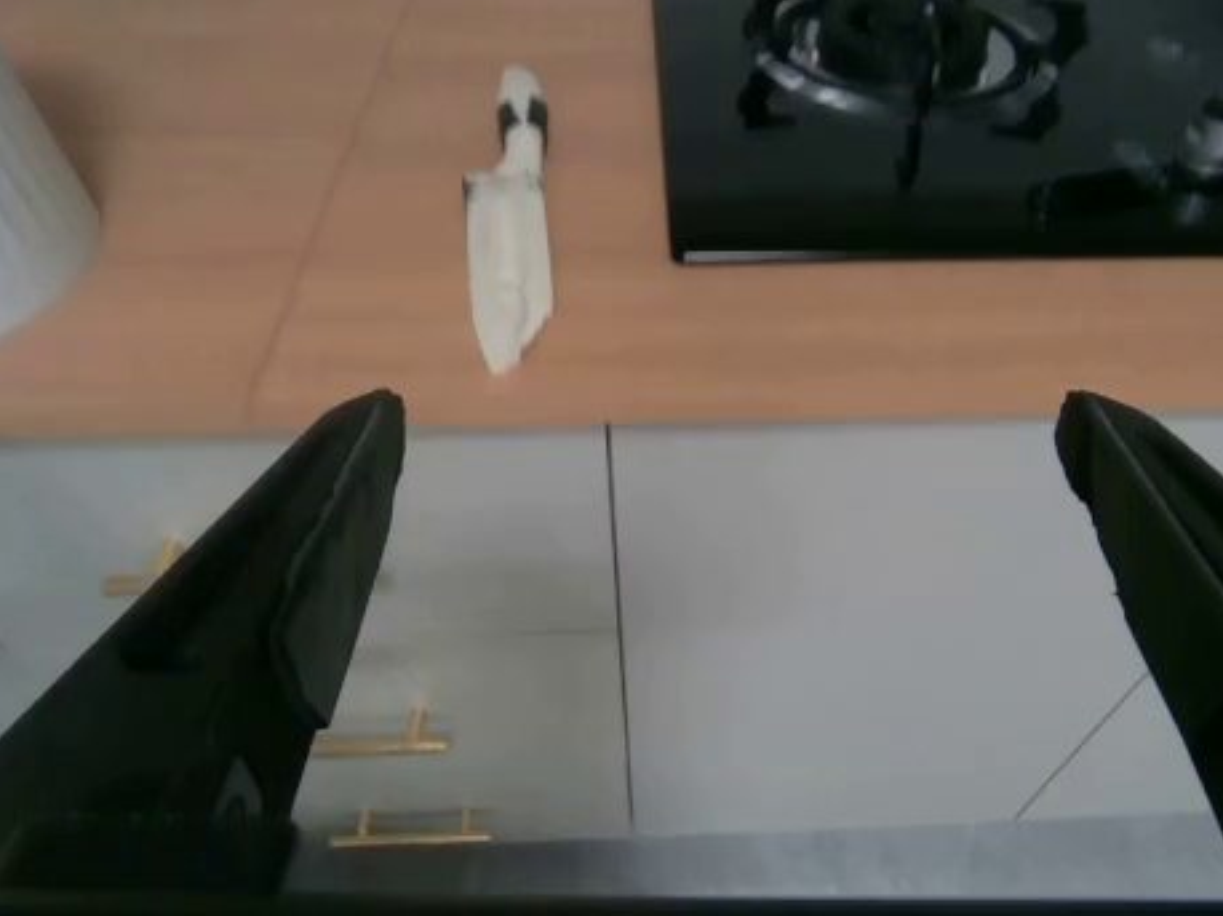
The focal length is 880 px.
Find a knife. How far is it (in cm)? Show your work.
Pixel: (516, 225)
Opposite edges: (468, 221), (546, 219)
Size in the image = sqrt((546 - 468)^2 + (221 - 219)^2) = 78 px
True size: about 4.2 cm
Distance from the camera = focal length * true size / size in the image = 880 * 4.2 / 78 = 47.4 cm
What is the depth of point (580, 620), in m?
0.593
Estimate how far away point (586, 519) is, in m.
0.495
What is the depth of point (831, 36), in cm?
60.5
